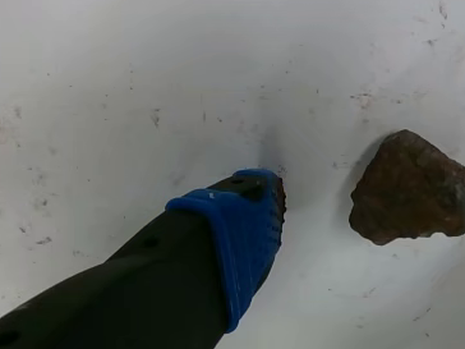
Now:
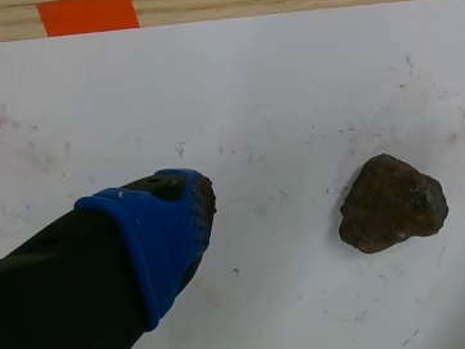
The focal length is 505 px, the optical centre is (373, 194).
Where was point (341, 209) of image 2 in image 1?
[352, 194]
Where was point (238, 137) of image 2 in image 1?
[225, 103]
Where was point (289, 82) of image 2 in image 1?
[287, 36]
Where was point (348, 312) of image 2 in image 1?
[355, 290]
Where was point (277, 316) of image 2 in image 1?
[277, 293]
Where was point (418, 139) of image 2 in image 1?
[447, 108]
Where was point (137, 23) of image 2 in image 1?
out of view
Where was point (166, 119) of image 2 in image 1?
[135, 81]
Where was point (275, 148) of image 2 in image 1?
[271, 117]
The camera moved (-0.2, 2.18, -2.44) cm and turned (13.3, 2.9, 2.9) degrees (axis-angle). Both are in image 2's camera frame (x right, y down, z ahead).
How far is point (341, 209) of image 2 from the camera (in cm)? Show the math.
In image 1: (352, 194)
Lens distortion: small
Without the rotation = (352, 194) rotated by (-13.3, -2.9, -2.9) degrees = (328, 315)
Shift in y = 315 - 209 = 106 px
Pixels from centre = 315 - 194 = 121 px
Depth = (focal length * move down - pixels from centre * move ahead) / shift = (505 * 2.18 - 121 * (-2.44)) / 106 = (1100.9 - (-295.24)) / 106 = 1396.14 / 106 = 13.2 cm
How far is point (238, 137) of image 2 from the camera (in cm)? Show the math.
In image 1: (225, 103)
Lens distortion: small
Without the rotation = (225, 103) rotated by (-13.3, -2.9, -2.9) degrees = (197, 229)
Shift in y = 229 - 137 = 92 px
Pixels from centre = 229 - 194 = 35 px
Depth = (focal length * move down - pixels from centre * move ahead) / shift = (505 * 2.18 - 35 * (-2.44)) / 92 = (1100.9 - (-85.4)) / 92 = 1186.3 / 92 = 12.9 cm
